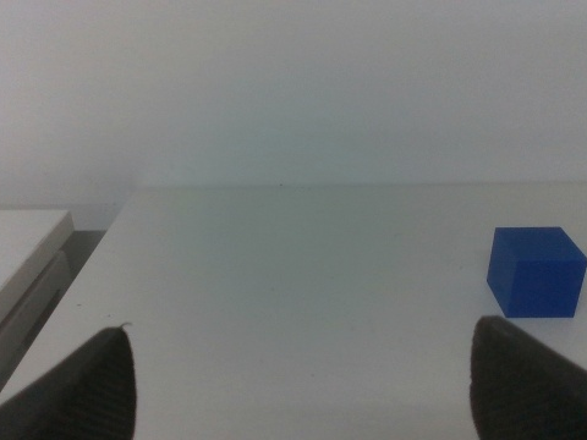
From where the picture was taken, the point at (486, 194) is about 61.2 centimetres away.
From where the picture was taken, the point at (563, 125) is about 60.8 centimetres away.
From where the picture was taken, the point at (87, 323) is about 42.5 centimetres away.
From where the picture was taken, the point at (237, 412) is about 34.4 centimetres away.
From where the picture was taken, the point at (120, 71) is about 58.9 centimetres away.
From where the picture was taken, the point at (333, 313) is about 42.9 centimetres away.
